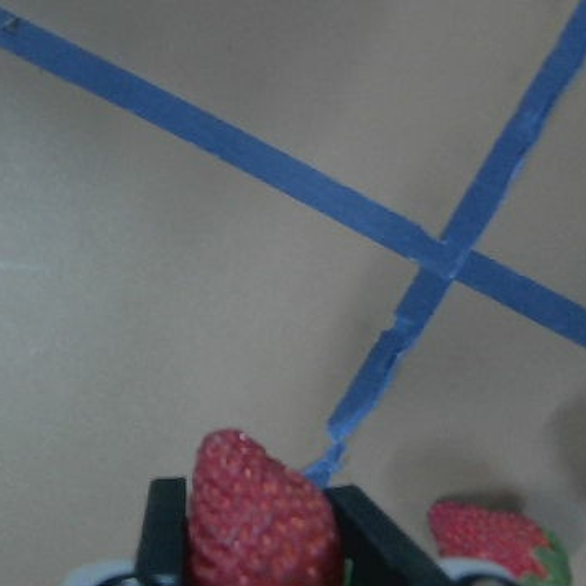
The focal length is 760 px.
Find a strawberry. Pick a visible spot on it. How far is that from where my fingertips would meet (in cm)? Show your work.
Where the fingertips would meet: pixel (260, 526), depth ~ 16.0 cm
Strawberry: pixel (263, 573), depth ~ 12.1 cm
Forward = object depth - fingertip depth = 12.1 - 16.0 = -3.9 cm
Right of the fingertips ~ -0.3 cm
Down from the fingertips ~ -0.7 cm
Straight-line distance = sqrt(forward**2 + right**2 + down**2) = sqrt((-3.9)**2 + (-0.3)**2 + (-0.7)**2) = 4.0 cm
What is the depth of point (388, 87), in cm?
20.6
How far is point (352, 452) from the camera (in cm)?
22.7
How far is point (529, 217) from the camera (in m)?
0.209
